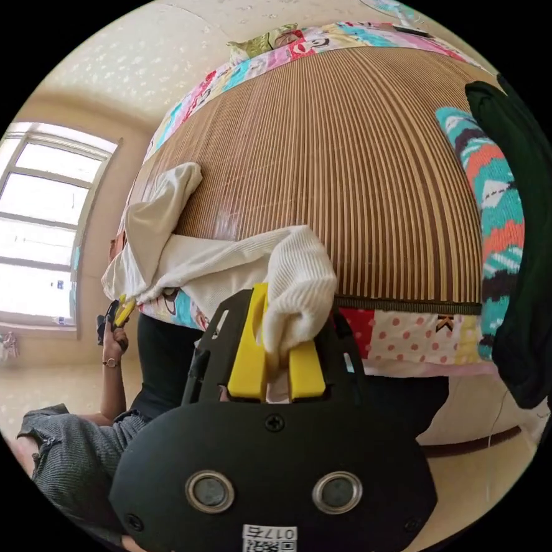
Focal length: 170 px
1. Which one is less deep in the scene, the point at 138,184 or the point at 226,151?
Options: the point at 226,151 | the point at 138,184
the point at 226,151
2. Please report the distance between the lens and the point at 161,397.
Options: 0.074 meters | 0.129 meters | 0.387 meters | 0.223 meters
0.387 meters
3. Which of the point at 353,157 and the point at 389,254 is at the greater distance from the camera?
Options: the point at 353,157 | the point at 389,254
the point at 353,157
